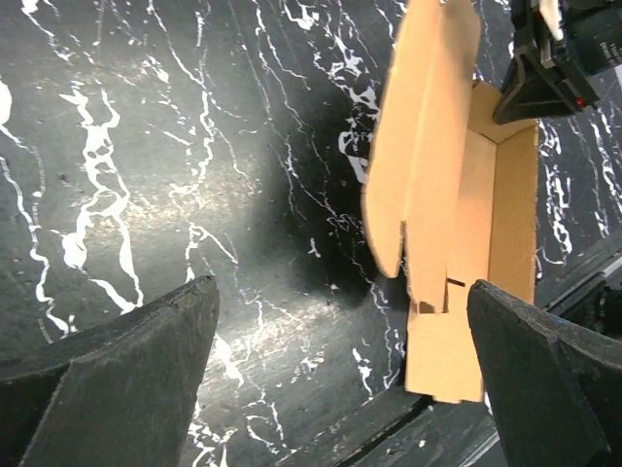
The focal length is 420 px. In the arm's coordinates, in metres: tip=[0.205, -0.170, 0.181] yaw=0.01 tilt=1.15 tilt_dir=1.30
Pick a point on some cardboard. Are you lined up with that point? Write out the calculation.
Cardboard: pixel (448, 195)
Spot straight below the gripper: (216, 302)
Gap right in the picture: about 0.150 m
Gap up in the picture: about 0.082 m
Picture right, in the arm's axes = (cos(yaw), sin(yaw)) = (cos(0.01), sin(0.01)) = (1.000, 0.010)
Picture up, in the arm's axes = (-sin(yaw), cos(yaw)) = (-0.010, 1.000)
Move = gap right * picture right + gap up * picture up = 0.150 * (1.000, 0.010) + 0.082 * (-0.010, 1.000) = (0.149, 0.084) m
New position = tip + move = (0.205, -0.170) + (0.149, 0.084) = (0.354, -0.086) m
Distance to move = sqrt(0.149^2 + 0.084^2) = 0.171 m
Lined up (within 0.02 m)? 0.171 >= 0.02, so no
